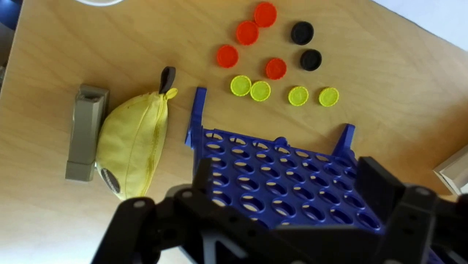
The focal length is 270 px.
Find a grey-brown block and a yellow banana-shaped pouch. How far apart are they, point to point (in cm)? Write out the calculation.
Grey-brown block: at (83, 135), depth ≈ 38.5 cm
Yellow banana-shaped pouch: at (131, 147), depth ≈ 39.6 cm
Gap in the image plane ≈ 6.6 cm
Depth gap = 39.6 − 38.5 = 1.1 cm
Straight-line distance = √(gap in the image plane² + depth gap²) = √(6.6² + 1.1²) = 6.7 cm
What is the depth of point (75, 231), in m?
0.519
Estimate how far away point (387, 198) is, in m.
0.129
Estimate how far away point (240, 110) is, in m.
0.435
